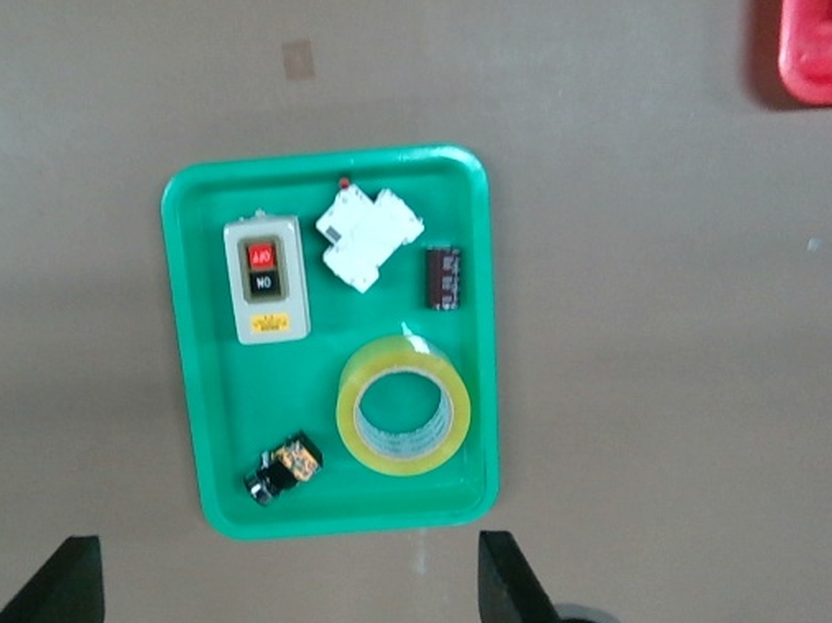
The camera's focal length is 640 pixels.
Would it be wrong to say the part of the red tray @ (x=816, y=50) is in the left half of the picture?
yes

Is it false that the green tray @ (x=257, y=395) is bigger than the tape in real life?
no

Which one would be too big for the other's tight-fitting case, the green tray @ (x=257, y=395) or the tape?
the green tray

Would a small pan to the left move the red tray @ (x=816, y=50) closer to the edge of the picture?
yes

